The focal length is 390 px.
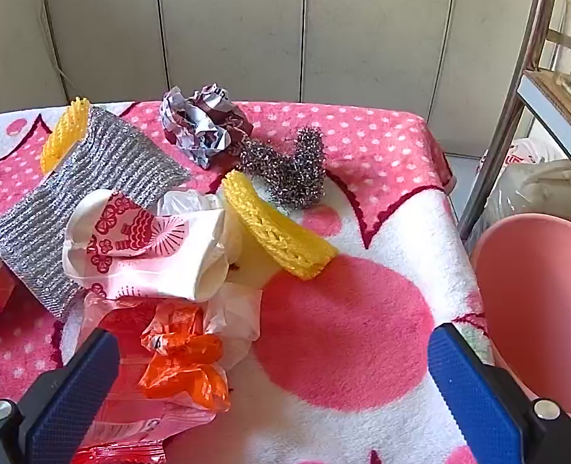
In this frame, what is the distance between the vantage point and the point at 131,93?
107.5 cm

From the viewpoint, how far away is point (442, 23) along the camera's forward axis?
2.825 ft

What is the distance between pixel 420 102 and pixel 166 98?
3.106ft

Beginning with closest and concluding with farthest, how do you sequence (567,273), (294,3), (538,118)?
1. (567,273)
2. (538,118)
3. (294,3)

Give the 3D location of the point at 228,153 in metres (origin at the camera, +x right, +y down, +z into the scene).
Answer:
(-0.049, -0.068, 0.327)

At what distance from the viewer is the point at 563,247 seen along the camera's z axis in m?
0.335

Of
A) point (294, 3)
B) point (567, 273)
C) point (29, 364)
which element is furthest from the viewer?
point (294, 3)

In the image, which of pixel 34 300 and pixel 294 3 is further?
pixel 294 3

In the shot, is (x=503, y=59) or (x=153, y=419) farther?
(x=503, y=59)

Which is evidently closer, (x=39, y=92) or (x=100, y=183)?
(x=100, y=183)

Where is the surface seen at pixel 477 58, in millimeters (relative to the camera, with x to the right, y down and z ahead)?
(552, -487, 916)

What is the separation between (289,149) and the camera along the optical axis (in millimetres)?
336

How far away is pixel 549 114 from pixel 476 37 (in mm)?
589

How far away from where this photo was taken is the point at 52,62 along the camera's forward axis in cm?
95.5

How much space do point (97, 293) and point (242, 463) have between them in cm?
11.0

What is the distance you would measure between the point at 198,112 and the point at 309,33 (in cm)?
77.7

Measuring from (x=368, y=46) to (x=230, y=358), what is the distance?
97.6cm

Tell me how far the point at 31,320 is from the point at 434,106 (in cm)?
112.8

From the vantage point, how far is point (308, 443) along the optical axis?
16.8cm

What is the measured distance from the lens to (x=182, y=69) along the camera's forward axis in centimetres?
101.6

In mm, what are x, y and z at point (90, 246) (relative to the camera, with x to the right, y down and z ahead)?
(-93, 7, 167)

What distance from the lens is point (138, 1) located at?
2.828 feet

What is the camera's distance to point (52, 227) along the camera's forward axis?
0.212 meters
